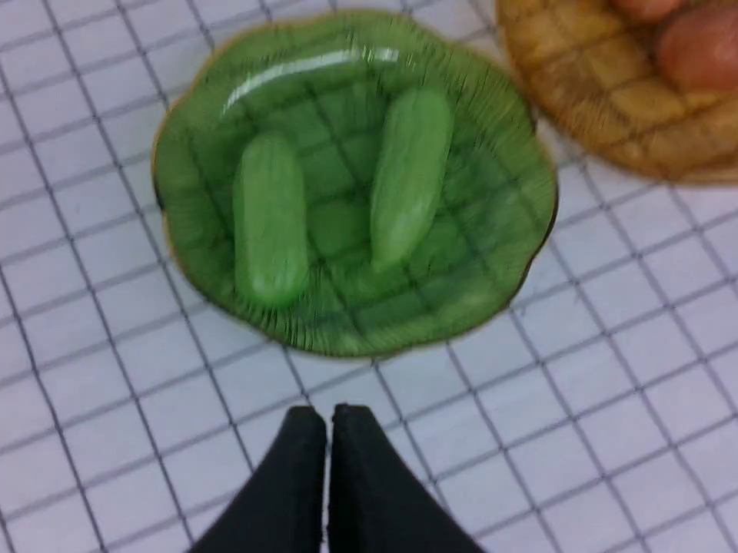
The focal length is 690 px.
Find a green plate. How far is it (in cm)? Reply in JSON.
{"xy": [304, 79], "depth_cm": 47.3}
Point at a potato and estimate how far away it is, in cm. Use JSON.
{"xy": [729, 47], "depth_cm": 46.0}
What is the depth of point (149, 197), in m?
0.468
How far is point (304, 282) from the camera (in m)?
0.417
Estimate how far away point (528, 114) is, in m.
0.462
